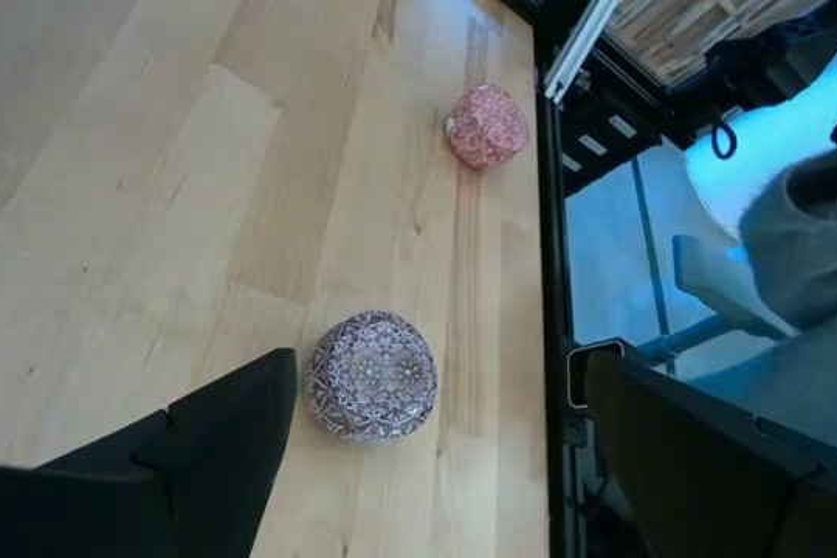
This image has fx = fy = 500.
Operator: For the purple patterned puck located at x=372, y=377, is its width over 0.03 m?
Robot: Yes.
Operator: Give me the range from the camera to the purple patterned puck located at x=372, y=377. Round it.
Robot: The camera is 24 cm from the purple patterned puck located at x=372, y=377.
